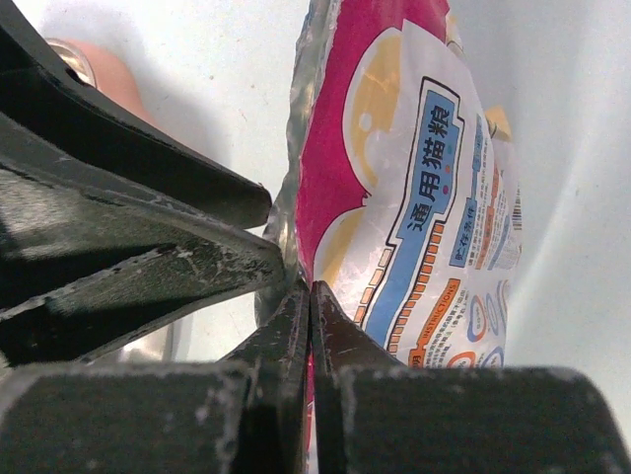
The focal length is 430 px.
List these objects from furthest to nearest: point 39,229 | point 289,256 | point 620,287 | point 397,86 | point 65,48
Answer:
1. point 65,48
2. point 620,287
3. point 397,86
4. point 289,256
5. point 39,229

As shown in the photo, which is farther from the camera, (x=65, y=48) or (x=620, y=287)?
(x=65, y=48)

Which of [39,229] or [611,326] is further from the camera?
[611,326]

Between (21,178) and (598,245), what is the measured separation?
0.430m

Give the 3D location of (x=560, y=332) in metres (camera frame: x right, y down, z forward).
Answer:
(0.223, 0.087, 0.385)

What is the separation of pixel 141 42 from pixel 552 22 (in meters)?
0.430

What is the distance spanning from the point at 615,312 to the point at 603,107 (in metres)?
0.184

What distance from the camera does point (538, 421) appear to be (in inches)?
1.23

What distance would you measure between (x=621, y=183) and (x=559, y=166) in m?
0.053

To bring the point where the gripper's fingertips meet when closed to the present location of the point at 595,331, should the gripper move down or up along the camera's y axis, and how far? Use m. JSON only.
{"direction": "down", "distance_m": 0.066}

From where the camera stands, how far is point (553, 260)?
38.7cm

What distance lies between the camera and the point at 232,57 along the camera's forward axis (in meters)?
0.458

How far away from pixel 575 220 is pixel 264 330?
38.0cm

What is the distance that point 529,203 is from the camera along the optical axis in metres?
0.393

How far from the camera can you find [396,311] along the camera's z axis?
181mm

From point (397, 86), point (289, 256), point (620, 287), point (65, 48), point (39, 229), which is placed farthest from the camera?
point (65, 48)

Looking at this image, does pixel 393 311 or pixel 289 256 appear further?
pixel 393 311

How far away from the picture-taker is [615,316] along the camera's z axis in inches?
14.80

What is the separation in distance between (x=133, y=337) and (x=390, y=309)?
10.1 cm

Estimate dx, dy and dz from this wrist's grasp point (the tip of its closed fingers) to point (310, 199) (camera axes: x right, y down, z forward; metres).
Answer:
(0.000, -0.030, -0.010)

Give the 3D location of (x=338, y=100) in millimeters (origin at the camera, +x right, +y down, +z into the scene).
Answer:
(8, -45, 141)

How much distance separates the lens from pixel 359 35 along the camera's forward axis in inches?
5.69

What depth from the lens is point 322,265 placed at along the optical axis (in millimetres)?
147

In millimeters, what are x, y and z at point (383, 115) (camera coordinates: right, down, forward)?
(25, -45, 157)

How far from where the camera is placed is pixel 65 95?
0.137m

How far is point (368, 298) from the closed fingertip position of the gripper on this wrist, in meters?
0.030

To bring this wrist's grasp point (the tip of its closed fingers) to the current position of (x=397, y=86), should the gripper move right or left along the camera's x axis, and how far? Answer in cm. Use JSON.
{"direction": "right", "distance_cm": 3.3}
